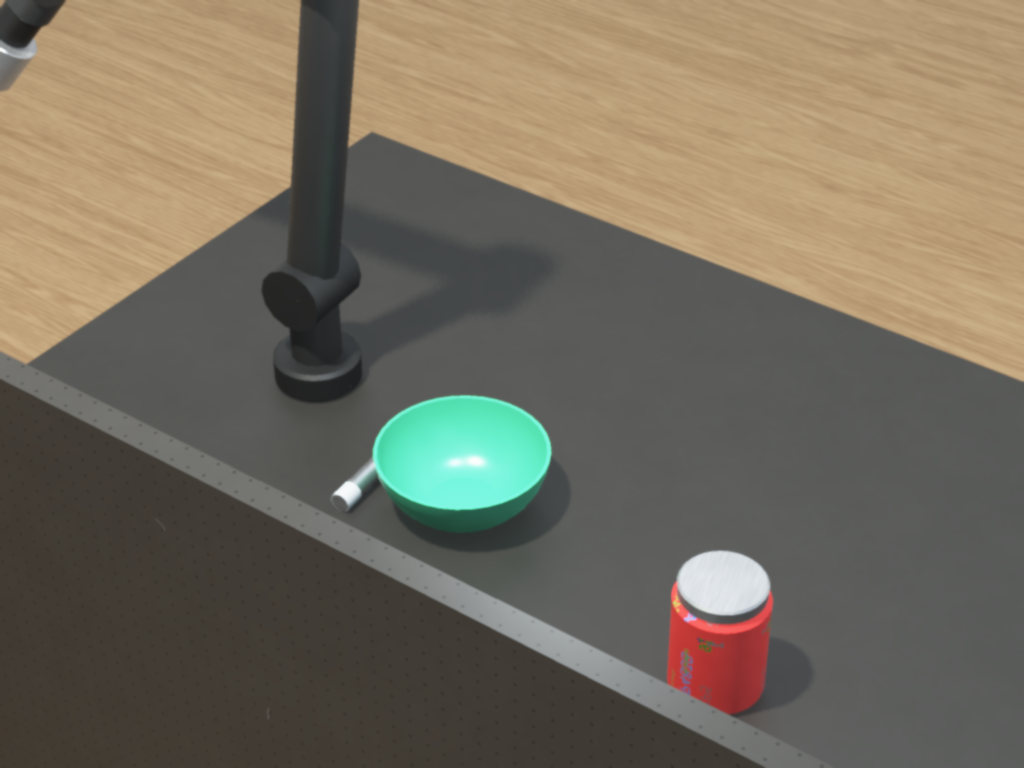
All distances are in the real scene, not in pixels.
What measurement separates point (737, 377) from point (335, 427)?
427mm

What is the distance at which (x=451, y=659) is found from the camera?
116.4 centimetres

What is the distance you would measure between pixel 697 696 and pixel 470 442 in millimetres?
403

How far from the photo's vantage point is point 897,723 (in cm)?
181.0

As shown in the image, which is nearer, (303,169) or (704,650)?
(704,650)

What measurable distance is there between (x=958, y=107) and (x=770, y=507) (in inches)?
88.43

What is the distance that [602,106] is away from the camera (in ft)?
13.445

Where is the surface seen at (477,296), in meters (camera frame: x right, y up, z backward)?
(-0.038, 0.097, -2.319)

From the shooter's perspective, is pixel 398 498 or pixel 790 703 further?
pixel 398 498

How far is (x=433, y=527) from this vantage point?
1.981 metres

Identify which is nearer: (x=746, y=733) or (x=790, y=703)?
(x=746, y=733)

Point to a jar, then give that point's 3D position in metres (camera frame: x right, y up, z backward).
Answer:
(720, 630), at (0.175, -0.207, -1.751)

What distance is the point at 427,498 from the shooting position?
80.40 inches

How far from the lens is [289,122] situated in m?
4.055

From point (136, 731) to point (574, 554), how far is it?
637 millimetres

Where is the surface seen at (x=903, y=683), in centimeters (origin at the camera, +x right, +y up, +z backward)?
(34.8, -26.6, -184.8)

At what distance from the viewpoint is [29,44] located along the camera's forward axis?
7.388ft

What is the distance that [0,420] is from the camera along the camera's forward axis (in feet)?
4.361
